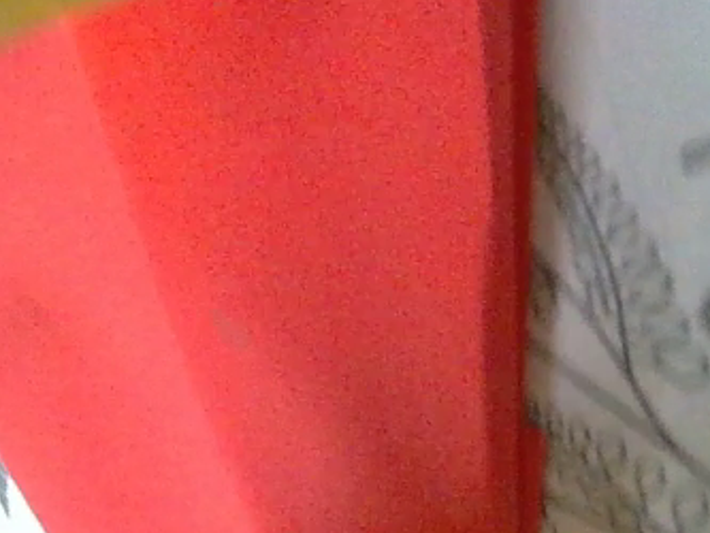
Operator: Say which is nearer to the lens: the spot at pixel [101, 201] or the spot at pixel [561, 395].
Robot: spot at pixel [561, 395]
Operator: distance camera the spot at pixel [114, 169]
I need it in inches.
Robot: 3.3
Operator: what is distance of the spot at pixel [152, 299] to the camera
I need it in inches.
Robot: 3.4
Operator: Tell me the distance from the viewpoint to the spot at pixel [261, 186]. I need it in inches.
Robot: 2.8
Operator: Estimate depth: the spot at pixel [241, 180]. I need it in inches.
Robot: 2.9
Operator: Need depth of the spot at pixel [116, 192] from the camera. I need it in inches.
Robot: 3.3
